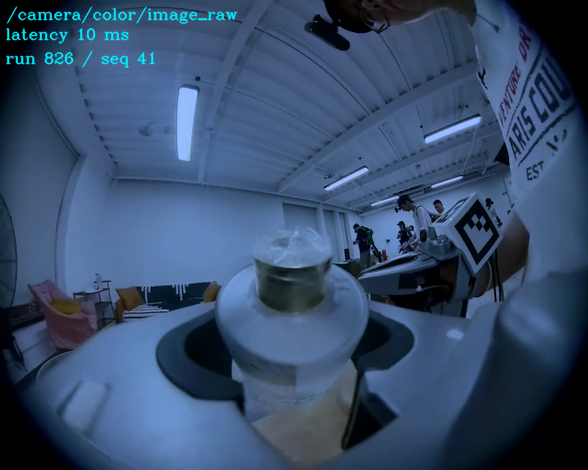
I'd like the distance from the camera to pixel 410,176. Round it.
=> 12ft
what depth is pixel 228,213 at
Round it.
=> 10ft
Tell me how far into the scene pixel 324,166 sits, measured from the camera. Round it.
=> 10ft
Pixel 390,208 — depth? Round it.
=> 17ft
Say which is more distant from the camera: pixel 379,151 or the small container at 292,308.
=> pixel 379,151
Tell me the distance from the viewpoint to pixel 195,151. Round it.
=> 6ft
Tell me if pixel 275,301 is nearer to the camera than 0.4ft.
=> yes
